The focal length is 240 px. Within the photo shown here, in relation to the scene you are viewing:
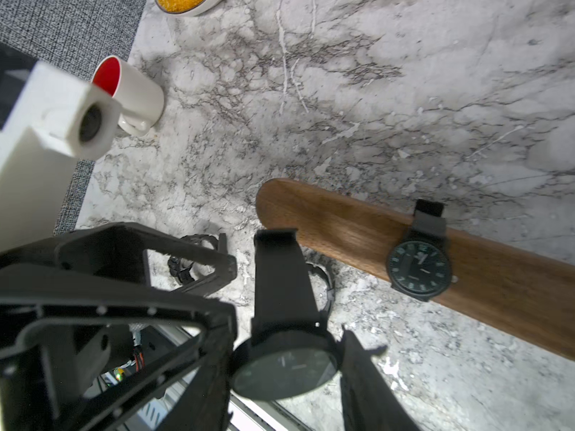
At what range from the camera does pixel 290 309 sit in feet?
0.318

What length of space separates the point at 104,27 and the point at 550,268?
31.40 inches

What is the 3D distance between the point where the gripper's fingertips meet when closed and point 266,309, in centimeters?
1.6

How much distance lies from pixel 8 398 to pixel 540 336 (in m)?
0.247

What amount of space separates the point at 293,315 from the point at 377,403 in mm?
39

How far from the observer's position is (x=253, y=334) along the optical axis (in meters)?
0.092

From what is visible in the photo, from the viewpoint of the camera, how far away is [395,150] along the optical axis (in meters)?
0.269

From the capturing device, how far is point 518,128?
0.226 meters

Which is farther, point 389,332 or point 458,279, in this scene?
point 389,332

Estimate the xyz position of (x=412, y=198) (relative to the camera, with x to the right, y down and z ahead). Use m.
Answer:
(0.133, -0.018, 0.257)

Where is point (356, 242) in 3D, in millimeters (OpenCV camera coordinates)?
(55, 20, 193)

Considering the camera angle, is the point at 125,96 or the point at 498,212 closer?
the point at 498,212

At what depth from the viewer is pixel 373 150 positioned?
0.279 m

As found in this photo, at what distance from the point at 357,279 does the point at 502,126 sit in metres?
0.200

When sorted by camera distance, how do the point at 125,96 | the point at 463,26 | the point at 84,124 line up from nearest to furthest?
the point at 84,124, the point at 463,26, the point at 125,96

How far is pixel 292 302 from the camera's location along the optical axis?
0.328 ft

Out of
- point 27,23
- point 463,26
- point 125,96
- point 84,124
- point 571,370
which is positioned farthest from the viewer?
point 27,23

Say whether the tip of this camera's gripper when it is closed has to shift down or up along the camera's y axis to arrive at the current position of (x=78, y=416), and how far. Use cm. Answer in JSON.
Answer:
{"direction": "down", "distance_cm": 2.0}

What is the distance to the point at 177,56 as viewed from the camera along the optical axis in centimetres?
44.8

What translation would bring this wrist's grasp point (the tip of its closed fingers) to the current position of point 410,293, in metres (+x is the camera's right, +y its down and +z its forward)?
(0.088, 0.004, 0.078)

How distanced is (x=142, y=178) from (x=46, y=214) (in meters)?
0.371

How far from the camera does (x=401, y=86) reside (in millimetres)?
274

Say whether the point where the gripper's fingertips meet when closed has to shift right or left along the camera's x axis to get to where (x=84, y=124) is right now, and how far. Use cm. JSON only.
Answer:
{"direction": "left", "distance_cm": 8.9}

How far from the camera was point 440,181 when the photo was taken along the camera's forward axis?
0.247 metres

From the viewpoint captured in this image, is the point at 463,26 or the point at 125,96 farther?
the point at 125,96

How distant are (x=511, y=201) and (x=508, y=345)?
0.119 m

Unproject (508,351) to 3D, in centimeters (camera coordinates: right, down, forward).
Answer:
(19.2, 11.0, 21.2)
